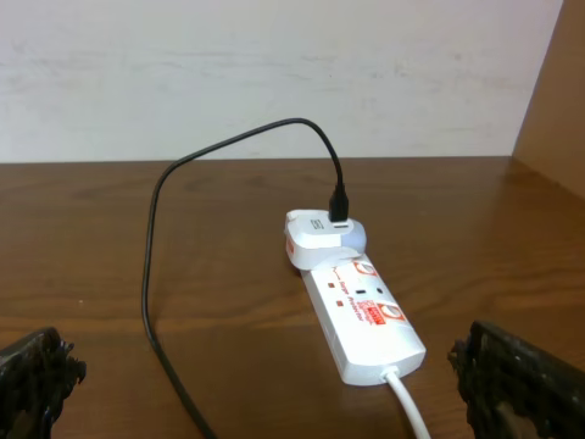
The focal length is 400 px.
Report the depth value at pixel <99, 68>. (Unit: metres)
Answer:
0.52 meters
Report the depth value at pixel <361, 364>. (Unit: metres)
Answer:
0.28 meters
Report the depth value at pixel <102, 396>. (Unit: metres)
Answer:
0.26 meters
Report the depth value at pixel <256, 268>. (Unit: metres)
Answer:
0.39 meters
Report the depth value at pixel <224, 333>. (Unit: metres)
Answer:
0.32 meters
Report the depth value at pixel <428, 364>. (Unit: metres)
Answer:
0.31 meters
